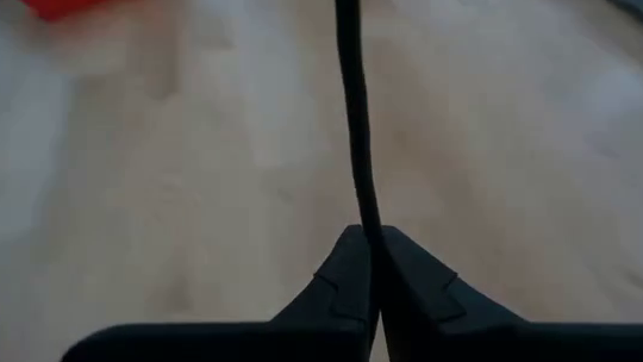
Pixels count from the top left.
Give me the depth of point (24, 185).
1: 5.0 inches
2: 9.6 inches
2

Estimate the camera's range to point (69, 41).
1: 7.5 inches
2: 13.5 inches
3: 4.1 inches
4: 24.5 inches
2

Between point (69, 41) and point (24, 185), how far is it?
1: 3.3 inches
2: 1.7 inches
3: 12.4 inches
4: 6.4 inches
4

